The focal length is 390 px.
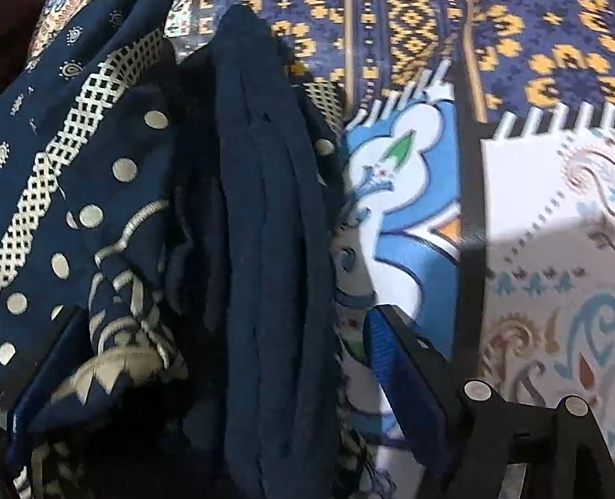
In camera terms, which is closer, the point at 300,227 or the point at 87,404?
the point at 87,404

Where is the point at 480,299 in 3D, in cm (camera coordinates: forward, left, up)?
(9.7, -4.7, -1.4)

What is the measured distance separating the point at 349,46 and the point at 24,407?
0.674 ft

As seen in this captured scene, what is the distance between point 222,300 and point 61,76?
4.07 inches

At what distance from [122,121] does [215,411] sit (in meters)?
0.097

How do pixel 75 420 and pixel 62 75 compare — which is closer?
pixel 75 420

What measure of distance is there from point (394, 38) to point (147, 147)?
141 mm

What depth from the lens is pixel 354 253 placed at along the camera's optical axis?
127 millimetres

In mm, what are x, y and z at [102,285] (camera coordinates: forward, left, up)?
(99, 57, -11)

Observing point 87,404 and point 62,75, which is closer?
point 87,404

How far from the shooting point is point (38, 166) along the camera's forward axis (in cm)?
11.0

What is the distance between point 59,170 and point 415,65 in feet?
0.542

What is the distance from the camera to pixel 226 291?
0.114 meters

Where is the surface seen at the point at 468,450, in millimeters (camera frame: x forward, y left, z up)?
(61, -32, -37)

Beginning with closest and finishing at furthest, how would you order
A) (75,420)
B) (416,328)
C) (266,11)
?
(75,420), (416,328), (266,11)

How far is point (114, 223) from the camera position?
0.346ft

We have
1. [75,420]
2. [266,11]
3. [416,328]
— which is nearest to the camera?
[75,420]

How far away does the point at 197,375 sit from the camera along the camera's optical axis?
0.105 meters

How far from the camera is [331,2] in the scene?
19.0 cm

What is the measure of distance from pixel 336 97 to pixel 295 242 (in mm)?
103

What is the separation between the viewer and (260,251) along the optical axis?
11.4cm

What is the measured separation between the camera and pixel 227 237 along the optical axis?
0.120 meters

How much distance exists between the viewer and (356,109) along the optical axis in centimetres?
17.9
